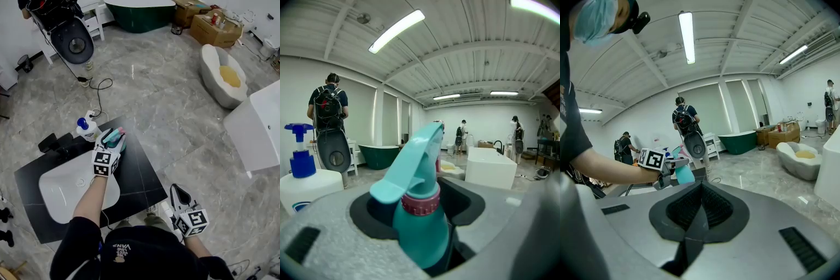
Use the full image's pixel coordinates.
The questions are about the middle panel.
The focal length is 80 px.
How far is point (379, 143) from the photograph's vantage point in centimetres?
258.1

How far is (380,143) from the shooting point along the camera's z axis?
2610mm

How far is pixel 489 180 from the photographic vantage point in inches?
40.19

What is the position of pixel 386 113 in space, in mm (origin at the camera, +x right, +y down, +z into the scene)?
(-1240, -979, 2828)

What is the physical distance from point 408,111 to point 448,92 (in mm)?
2110

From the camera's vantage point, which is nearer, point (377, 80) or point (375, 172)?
point (375, 172)

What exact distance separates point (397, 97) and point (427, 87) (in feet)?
4.513

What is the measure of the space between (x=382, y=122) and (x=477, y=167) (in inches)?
115.86

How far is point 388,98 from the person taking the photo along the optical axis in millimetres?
2856

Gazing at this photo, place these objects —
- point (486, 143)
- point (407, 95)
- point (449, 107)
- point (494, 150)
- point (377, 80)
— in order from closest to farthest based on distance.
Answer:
1. point (494, 150)
2. point (377, 80)
3. point (486, 143)
4. point (407, 95)
5. point (449, 107)

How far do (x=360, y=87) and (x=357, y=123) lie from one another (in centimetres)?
114.2

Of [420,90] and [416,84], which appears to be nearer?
[416,84]

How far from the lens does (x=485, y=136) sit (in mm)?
3507

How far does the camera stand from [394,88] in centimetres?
298.0

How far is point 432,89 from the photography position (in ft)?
10.633

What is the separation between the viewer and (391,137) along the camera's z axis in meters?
3.104

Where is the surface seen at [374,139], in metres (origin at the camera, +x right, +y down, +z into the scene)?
(-1.504, -0.023, 2.509)
